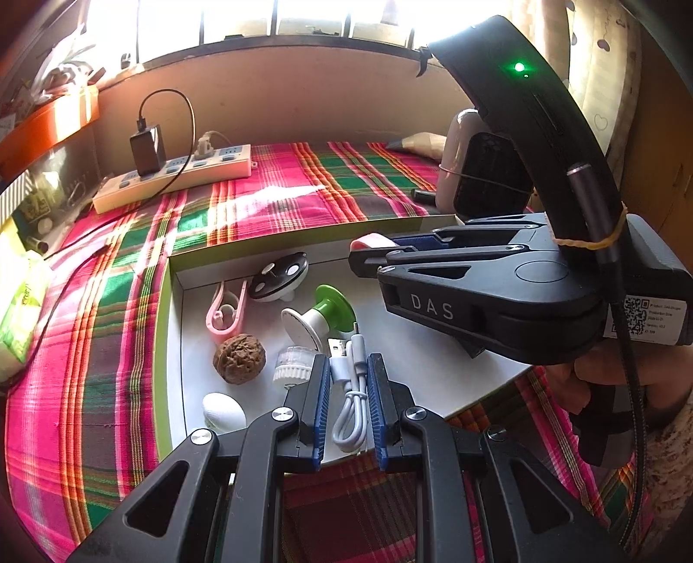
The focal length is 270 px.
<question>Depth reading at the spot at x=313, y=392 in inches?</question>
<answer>3.6 in</answer>
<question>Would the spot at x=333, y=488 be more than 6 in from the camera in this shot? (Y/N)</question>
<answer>N</answer>
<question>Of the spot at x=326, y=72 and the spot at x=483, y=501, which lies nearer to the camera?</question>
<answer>the spot at x=483, y=501</answer>
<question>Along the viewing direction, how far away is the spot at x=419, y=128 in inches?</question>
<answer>19.8 in</answer>
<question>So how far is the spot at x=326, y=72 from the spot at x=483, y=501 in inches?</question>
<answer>23.0 in</answer>
